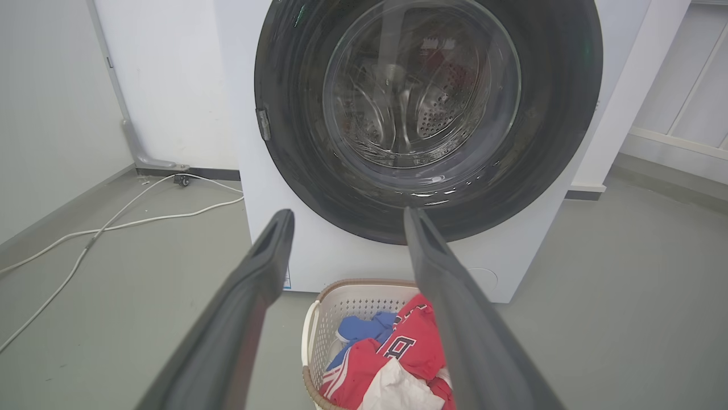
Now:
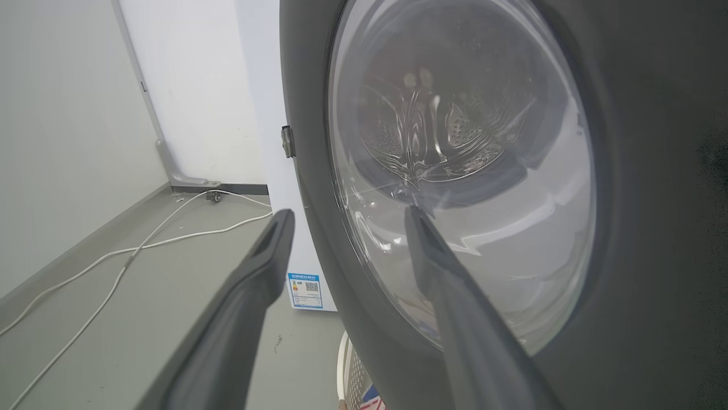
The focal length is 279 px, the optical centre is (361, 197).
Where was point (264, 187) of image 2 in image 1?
[236, 172]
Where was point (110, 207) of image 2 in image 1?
[70, 187]
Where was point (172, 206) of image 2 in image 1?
[136, 189]
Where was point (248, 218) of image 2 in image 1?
[218, 202]
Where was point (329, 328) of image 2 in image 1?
[297, 307]
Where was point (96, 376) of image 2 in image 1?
[57, 355]
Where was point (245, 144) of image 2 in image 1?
[216, 128]
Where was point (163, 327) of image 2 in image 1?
[127, 307]
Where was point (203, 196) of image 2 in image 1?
[171, 179]
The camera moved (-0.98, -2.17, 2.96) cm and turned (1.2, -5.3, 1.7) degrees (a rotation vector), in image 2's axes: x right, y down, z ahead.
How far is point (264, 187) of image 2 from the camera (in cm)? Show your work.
Same point in image 1: (236, 172)
Lens distortion: small
Without the rotation = (236, 172) rotated by (-1.2, 5.3, -1.7) degrees = (265, 182)
Parallax in y = 182 - 187 = -5 px, too small to triangulate
Depth ≈ 119.9 cm
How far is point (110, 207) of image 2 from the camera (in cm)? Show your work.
Same point in image 1: (70, 187)
Lens distortion: too large to triangulate
Depth ≈ 91.9 cm
